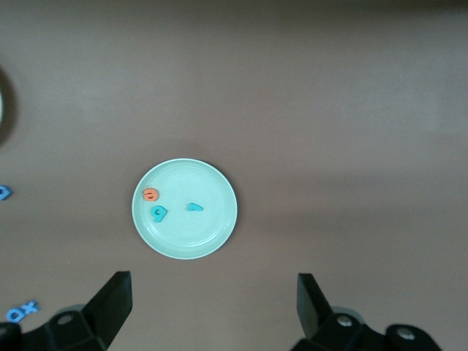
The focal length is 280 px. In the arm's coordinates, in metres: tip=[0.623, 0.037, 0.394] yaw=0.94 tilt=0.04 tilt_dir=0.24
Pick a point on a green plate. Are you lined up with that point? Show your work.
Green plate: pixel (219, 227)
Spot straight below the gripper: (222, 180)
Error right in the picture ≈ -0.008 m
Error up in the picture ≈ -0.096 m
Picture right, in the arm's axes = (cos(yaw), sin(yaw)) = (cos(0.94), sin(0.94)) = (0.590, 0.808)
Picture up, in the arm's axes = (-sin(yaw), cos(yaw)) = (-0.808, 0.590)
Move = error right * picture right + error up * picture up = -0.008 * (0.590, 0.808) + (-0.096) * (-0.808, 0.590) = (0.073, -0.063) m
Goal = tip + move = (0.623, 0.037) + (0.073, -0.063) = (0.696, -0.026) m
Length of the move = sqrt(0.073^2 + (-0.063)^2) = 0.096 m
Lined up (within 0.02 m)? 0.096 >= 0.02, so no
